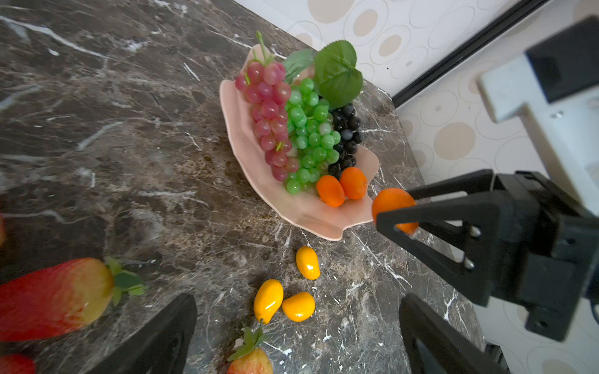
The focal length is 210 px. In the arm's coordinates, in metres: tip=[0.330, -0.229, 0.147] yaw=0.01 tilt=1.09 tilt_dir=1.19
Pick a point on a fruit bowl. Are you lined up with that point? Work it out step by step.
Fruit bowl: at (302, 208)
Going straight down, the gripper lands at: (205, 309)
Gap right in the picture ≈ 0.096 m
Gap up in the picture ≈ 0.108 m
Picture right, in the arm's axes = (cos(yaw), sin(yaw)) = (cos(0.01), sin(0.01)) = (1.000, 0.010)
Picture up, in the arm's axes = (-sin(yaw), cos(yaw)) = (-0.010, 1.000)
Move = gap right × picture right + gap up × picture up = 0.096 × (1.000, 0.010) + 0.108 × (-0.010, 1.000) = (0.095, 0.109) m
Target = tip + move = (0.330, -0.229) + (0.095, 0.109) = (0.425, -0.120) m
Distance to move = √(0.095² + 0.109²) = 0.145 m
Lined up (within 0.02 m)? 0.145 ≥ 0.02, so no
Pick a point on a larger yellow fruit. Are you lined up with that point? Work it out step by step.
Larger yellow fruit: at (269, 296)
Going straight down, the gripper lands at: (205, 309)
Gap right in the picture ≈ 0.055 m
Gap up in the picture ≈ 0.009 m
Picture right, in the arm's axes = (cos(yaw), sin(yaw)) = (cos(0.01), sin(0.01)) = (1.000, 0.010)
Picture up, in the arm's axes = (-sin(yaw), cos(yaw)) = (-0.010, 1.000)
Move = gap right × picture right + gap up × picture up = 0.055 × (1.000, 0.010) + 0.009 × (-0.010, 1.000) = (0.055, 0.010) m
Target = tip + move = (0.330, -0.229) + (0.055, 0.010) = (0.385, -0.219) m
Distance to move = √(0.055² + 0.010²) = 0.056 m
Lined up (within 0.02 m)? 0.056 ≥ 0.02, so no
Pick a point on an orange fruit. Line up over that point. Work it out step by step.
Orange fruit: at (329, 189)
Going straight down, the gripper lands at: (205, 309)
Gap right in the picture ≈ 0.120 m
Gap up in the picture ≈ 0.130 m
Picture right, in the arm's axes = (cos(yaw), sin(yaw)) = (cos(0.01), sin(0.01)) = (1.000, 0.010)
Picture up, in the arm's axes = (-sin(yaw), cos(yaw)) = (-0.010, 1.000)
Move = gap right × picture right + gap up × picture up = 0.120 × (1.000, 0.010) + 0.130 × (-0.010, 1.000) = (0.119, 0.131) m
Target = tip + move = (0.330, -0.229) + (0.119, 0.131) = (0.449, -0.098) m
Distance to move = √(0.119² + 0.131²) = 0.177 m
Lined up before moving (within 0.02 m)? 0.177 ≥ 0.02, so no
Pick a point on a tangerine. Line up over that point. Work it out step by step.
Tangerine: at (354, 183)
Going straight down, the gripper lands at: (205, 309)
Gap right in the picture ≈ 0.152 m
Gap up in the picture ≈ 0.140 m
Picture right, in the arm's axes = (cos(yaw), sin(yaw)) = (cos(0.01), sin(0.01)) = (1.000, 0.010)
Picture up, in the arm's axes = (-sin(yaw), cos(yaw)) = (-0.010, 1.000)
Move = gap right × picture right + gap up × picture up = 0.152 × (1.000, 0.010) + 0.140 × (-0.010, 1.000) = (0.151, 0.142) m
Target = tip + move = (0.330, -0.229) + (0.151, 0.142) = (0.481, -0.087) m
Distance to move = √(0.151² + 0.142²) = 0.207 m
Lined up before moving (within 0.02 m)? 0.207 ≥ 0.02, so no
